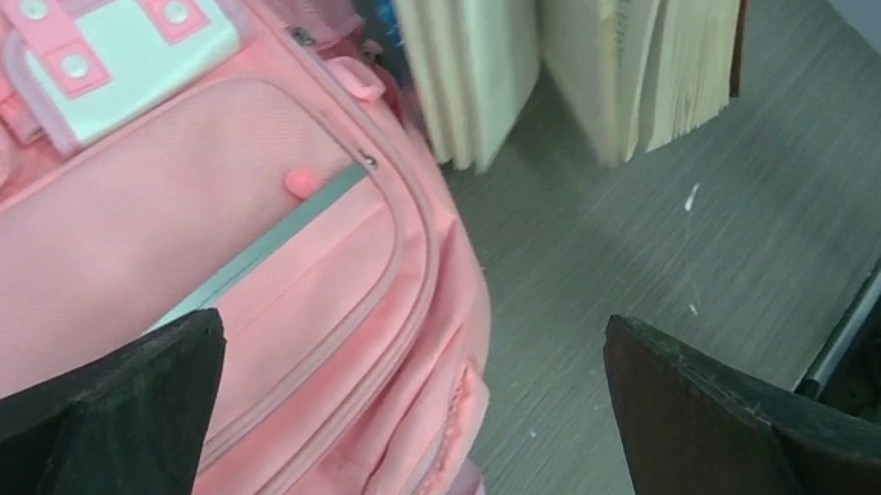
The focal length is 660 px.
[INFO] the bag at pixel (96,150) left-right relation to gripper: Left
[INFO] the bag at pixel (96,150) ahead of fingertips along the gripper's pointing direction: 0.160 meters
